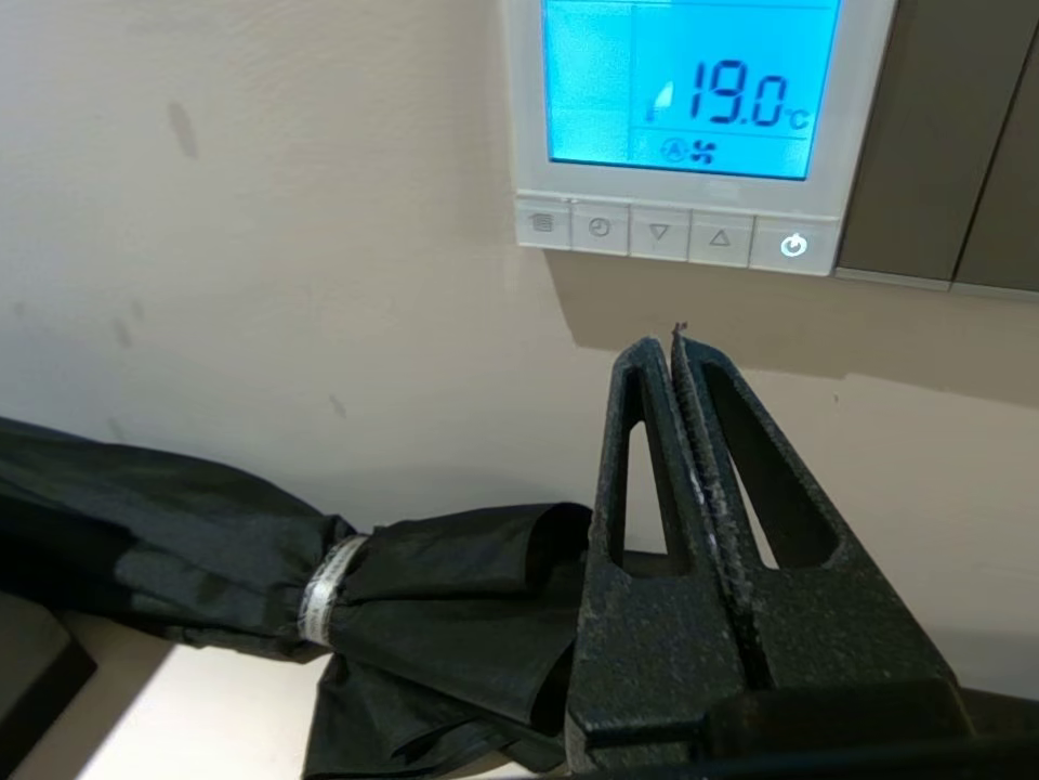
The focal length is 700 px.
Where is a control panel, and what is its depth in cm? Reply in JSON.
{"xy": [858, 130], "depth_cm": 15.6}
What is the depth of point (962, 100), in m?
0.15
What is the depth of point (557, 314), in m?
0.23
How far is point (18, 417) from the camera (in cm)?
34.1
